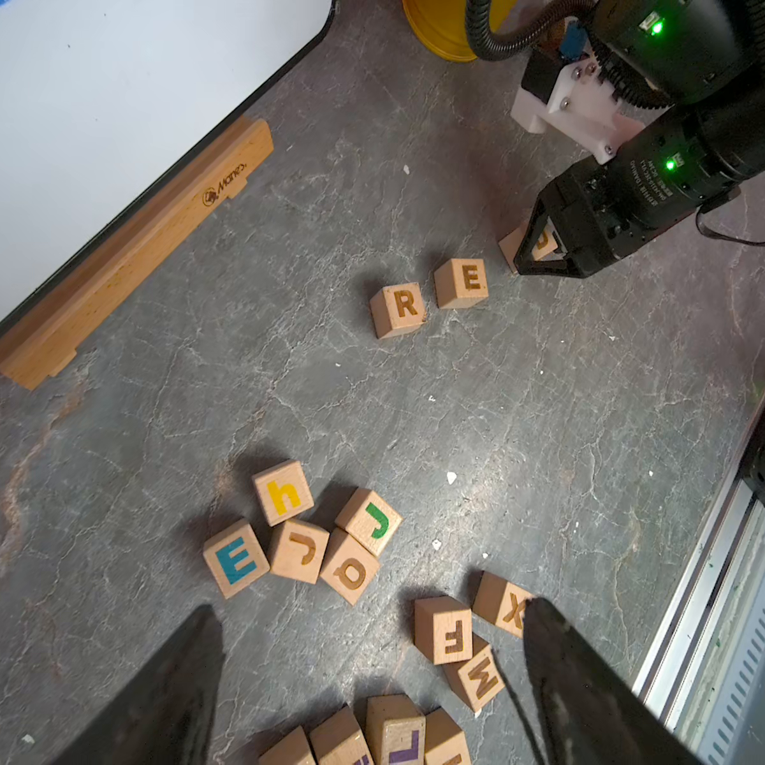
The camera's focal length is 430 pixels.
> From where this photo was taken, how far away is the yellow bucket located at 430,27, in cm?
37.3 cm, roughly.
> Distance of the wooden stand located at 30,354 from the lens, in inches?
I'd estimate 8.1 in.
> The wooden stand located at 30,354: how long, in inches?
close to 7.4 in
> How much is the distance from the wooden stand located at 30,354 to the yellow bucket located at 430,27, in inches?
Looks like 15.2 in.
